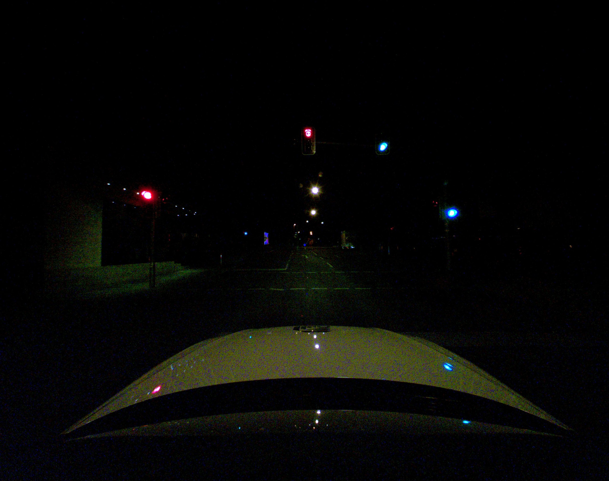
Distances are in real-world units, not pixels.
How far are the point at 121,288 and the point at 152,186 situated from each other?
167 inches

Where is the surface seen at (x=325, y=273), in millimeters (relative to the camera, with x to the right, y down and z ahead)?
(777, 1621, 10722)

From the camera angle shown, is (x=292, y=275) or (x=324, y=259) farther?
(x=324, y=259)

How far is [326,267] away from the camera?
1326 centimetres

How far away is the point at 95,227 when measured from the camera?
7.12m

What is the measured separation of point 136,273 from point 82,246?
2.34m

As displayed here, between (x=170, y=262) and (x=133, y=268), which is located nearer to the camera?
(x=133, y=268)

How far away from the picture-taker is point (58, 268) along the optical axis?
6079 millimetres

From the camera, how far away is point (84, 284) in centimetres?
678

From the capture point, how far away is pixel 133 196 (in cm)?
829

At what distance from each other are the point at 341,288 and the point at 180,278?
667 cm

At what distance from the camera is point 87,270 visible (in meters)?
6.88

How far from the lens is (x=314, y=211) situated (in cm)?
4904

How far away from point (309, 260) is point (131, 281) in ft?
37.5

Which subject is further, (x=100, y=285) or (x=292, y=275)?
(x=292, y=275)

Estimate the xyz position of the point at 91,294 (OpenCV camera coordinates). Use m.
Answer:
(-6.22, 1.57, 6.51)

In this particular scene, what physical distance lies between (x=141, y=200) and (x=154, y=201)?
1914 millimetres

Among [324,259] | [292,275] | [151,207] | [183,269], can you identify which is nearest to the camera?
[151,207]

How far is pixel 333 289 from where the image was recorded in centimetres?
723

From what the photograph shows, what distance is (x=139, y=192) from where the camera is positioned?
25.0 ft

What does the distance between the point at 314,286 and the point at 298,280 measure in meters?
1.69

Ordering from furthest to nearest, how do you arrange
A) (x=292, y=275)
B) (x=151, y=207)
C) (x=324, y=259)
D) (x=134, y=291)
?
(x=324, y=259) → (x=292, y=275) → (x=151, y=207) → (x=134, y=291)

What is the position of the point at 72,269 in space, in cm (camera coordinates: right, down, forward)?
(-666, 83, 641)
